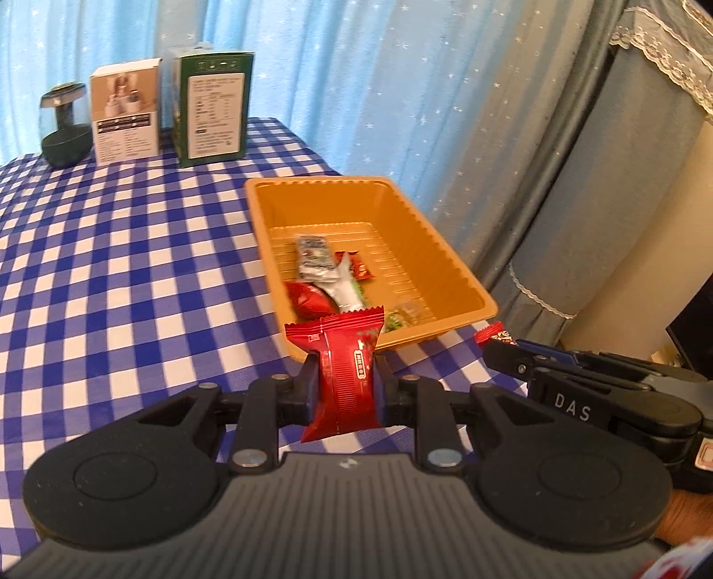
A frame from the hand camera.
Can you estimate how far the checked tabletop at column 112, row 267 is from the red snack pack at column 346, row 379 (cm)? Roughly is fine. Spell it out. thirty-five centimetres
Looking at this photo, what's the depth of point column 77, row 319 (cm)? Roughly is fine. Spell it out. twenty-seven centimetres
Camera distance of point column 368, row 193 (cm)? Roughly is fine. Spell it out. forty-seven centimetres
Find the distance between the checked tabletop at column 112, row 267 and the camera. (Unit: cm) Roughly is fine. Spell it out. thirty-three centimetres
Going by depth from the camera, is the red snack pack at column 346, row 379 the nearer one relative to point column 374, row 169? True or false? true
